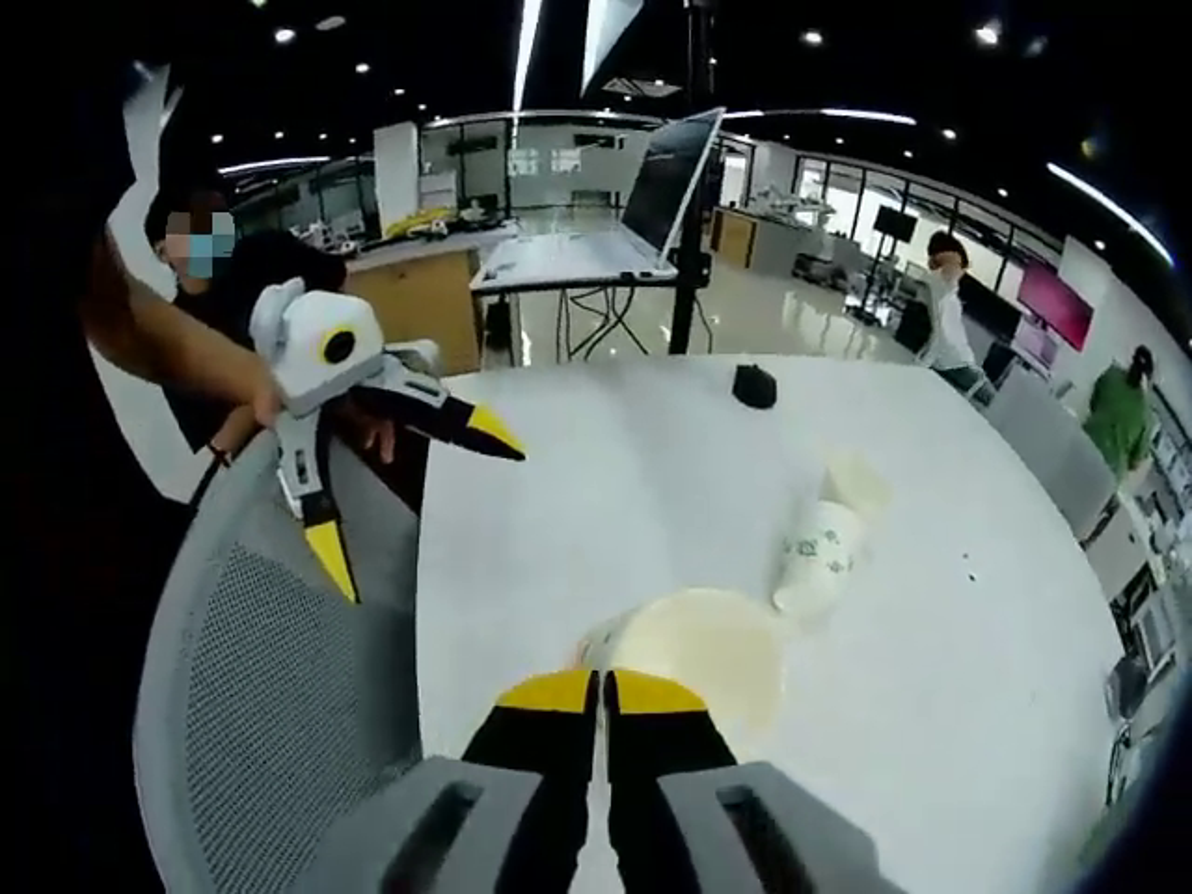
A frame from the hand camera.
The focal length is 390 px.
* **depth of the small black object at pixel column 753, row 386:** 51 cm.
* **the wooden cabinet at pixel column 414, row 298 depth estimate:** 157 cm.
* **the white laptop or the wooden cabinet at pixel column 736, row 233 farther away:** The wooden cabinet.
